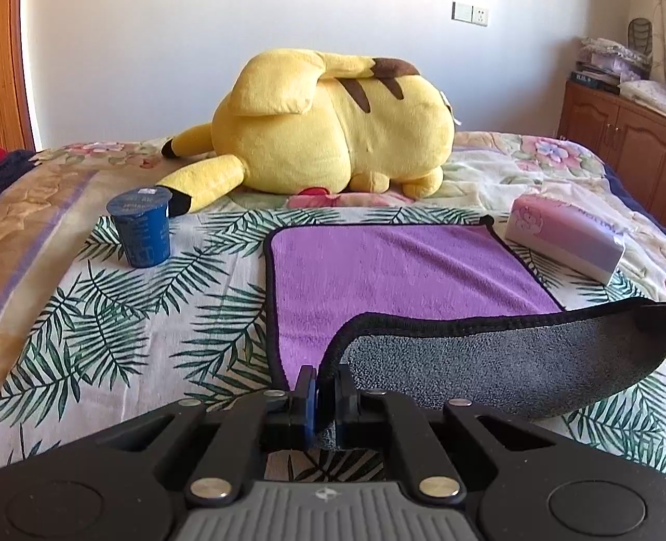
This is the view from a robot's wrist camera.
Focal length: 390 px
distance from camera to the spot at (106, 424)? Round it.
About 21 cm from the camera.
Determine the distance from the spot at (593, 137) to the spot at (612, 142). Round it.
Straight line: 13 cm.
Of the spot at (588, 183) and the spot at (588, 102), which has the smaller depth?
The closer one is the spot at (588, 183).
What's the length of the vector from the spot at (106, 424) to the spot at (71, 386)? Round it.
It's about 5 cm.
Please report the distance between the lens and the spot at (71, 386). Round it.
Its depth is about 23 cm.
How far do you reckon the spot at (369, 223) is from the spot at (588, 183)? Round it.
Close to 65 cm.
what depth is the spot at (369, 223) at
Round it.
Roughly 46 cm.
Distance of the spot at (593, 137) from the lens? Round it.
Around 139 cm.
